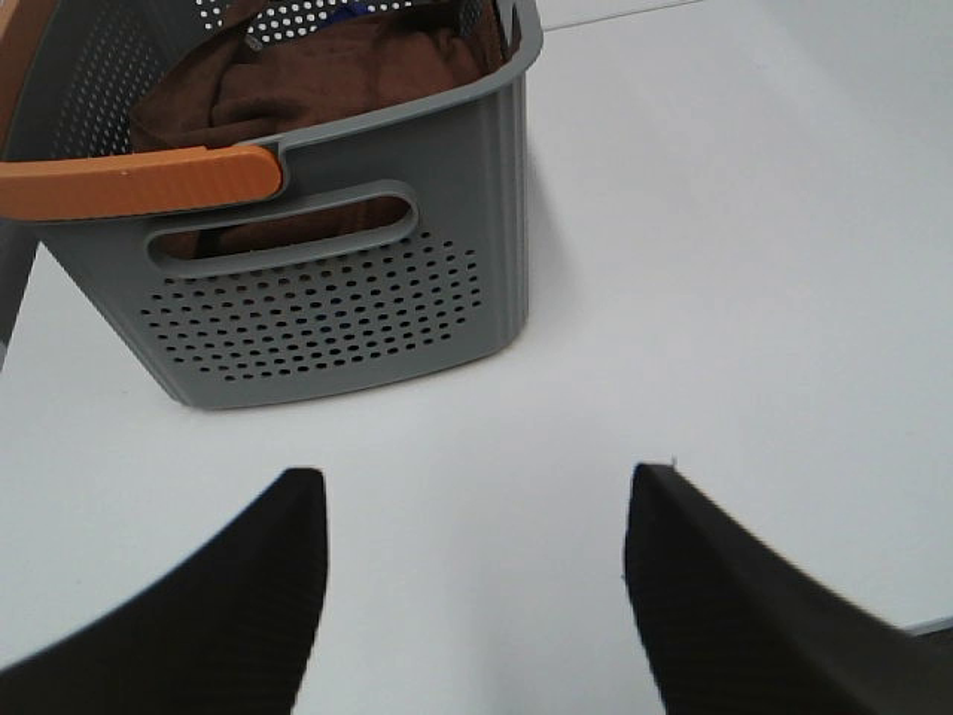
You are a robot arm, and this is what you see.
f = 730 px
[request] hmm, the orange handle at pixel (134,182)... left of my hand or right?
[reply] left
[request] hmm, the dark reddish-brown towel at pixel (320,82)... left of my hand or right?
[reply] left
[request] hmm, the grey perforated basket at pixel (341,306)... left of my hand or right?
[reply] left
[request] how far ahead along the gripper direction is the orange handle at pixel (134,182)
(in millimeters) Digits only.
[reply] 192
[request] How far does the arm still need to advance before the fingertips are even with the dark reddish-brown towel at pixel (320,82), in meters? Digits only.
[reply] 0.361
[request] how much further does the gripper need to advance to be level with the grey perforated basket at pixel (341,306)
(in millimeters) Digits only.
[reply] 254
